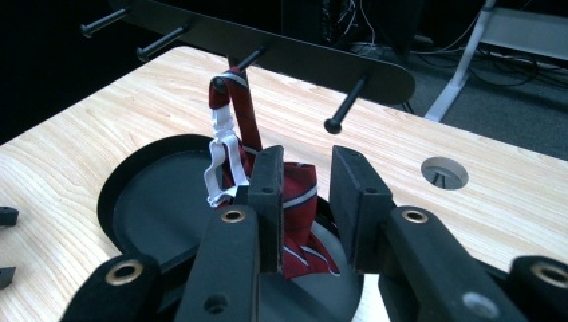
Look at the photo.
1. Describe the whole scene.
A dark gripper reaches over a light wood-grain table toward a dark red striped tie with a white strap. The tie hangs from a black rack with pegs, and its lower end is by a round black tray or base. Behind the table are a grey floor, some cables and a pale metal leg.
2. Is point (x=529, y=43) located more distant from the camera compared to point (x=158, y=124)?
Yep
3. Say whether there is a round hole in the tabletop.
Yes, there is.
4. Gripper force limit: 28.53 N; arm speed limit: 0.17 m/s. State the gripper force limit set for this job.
The gripper force limit is 28.53 N.
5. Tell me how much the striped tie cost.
Can't tell from the photo.
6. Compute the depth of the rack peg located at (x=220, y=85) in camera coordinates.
About 16.0 cm
